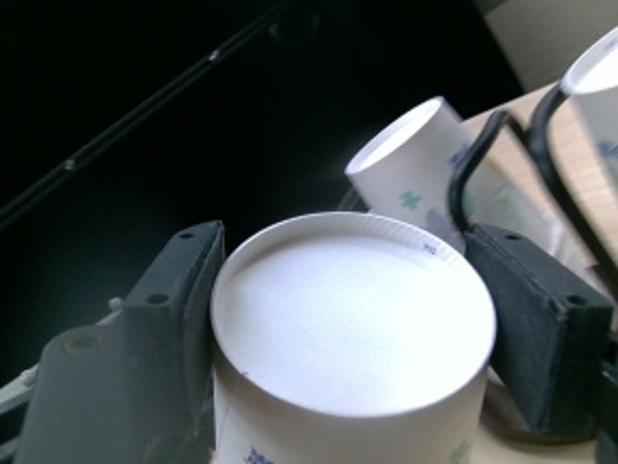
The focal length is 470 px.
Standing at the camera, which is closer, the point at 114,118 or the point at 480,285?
the point at 480,285

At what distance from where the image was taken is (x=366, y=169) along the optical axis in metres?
0.197

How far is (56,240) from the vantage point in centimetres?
111.0

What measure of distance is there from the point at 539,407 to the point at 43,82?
132.1 centimetres

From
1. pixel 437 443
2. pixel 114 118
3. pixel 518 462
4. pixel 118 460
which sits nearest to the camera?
pixel 118 460

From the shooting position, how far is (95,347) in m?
0.063

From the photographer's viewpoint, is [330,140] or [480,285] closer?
[480,285]

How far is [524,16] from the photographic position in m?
1.498

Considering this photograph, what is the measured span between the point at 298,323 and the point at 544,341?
0.040m

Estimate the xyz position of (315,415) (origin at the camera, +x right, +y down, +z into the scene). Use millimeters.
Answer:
(1, 27, 68)

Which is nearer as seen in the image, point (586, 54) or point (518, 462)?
point (586, 54)

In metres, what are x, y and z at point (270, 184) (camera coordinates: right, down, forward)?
(-0.114, -0.139, 1.373)

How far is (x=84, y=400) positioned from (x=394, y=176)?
15.7 cm

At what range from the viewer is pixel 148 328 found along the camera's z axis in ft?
0.222

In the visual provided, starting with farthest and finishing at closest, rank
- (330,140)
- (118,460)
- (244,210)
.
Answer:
(330,140), (244,210), (118,460)

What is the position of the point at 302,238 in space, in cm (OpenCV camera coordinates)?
(-0.1, 0.1, 10.4)

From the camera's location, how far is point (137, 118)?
1215 mm

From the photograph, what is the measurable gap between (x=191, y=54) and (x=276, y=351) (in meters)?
1.381

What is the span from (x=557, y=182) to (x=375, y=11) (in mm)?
1406

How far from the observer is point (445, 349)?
7.8 centimetres

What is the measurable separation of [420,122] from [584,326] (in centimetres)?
13.8

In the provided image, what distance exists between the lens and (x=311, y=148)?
1.443 metres

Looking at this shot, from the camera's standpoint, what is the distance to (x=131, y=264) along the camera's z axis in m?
1.185
